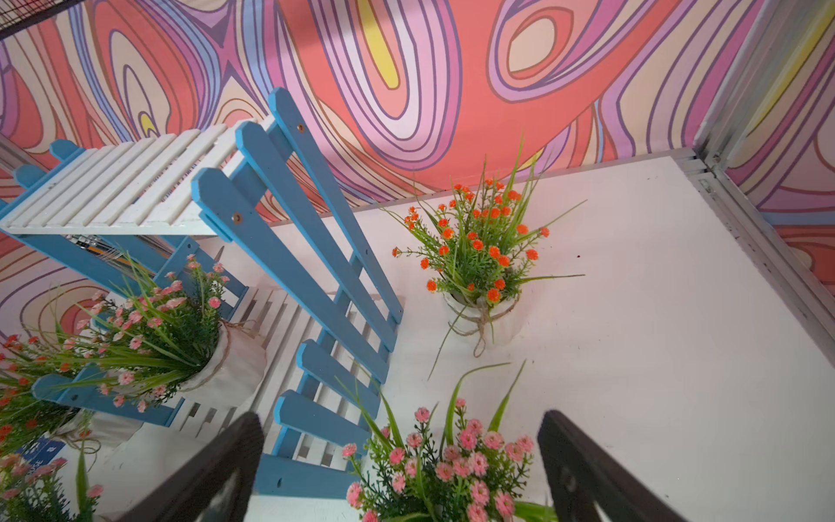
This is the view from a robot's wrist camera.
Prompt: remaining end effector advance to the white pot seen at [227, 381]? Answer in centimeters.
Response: About 19.3 cm

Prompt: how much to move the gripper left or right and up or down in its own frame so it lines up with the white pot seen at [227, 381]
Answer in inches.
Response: Left 8.5 in / down 7.7 in

